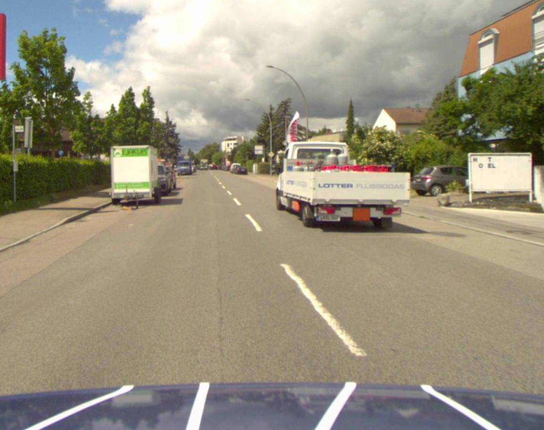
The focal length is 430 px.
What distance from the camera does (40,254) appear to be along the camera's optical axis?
7970mm

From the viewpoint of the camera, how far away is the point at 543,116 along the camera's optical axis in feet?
64.6

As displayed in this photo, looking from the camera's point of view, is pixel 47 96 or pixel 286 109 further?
pixel 286 109

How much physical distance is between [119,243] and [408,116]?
80.5 meters

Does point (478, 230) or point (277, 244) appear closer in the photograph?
point (277, 244)

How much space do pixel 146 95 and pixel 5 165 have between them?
37.2 meters

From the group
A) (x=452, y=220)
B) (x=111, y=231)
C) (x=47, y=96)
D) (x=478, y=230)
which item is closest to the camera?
(x=111, y=231)

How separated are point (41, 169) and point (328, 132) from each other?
66.8 meters

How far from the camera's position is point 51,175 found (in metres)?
17.3

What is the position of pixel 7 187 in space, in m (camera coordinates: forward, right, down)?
(13.24, -8.94, -0.87)

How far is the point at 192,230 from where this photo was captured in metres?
11.0

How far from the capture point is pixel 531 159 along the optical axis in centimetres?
1791

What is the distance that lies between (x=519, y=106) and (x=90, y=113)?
878 inches

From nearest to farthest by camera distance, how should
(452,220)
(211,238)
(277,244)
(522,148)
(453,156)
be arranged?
(277,244)
(211,238)
(452,220)
(522,148)
(453,156)

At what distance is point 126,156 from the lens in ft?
51.7

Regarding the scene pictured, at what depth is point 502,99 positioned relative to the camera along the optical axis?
20958 mm

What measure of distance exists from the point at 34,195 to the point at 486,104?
2107 centimetres

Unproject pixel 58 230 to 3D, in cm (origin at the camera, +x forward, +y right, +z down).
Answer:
(1064, -564, 41)

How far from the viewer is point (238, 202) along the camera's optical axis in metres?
19.1

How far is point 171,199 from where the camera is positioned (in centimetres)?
2009

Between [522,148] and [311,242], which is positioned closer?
[311,242]

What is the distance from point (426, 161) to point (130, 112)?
24995mm

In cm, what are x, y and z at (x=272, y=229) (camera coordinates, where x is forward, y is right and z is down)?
(1148, -11, 34)
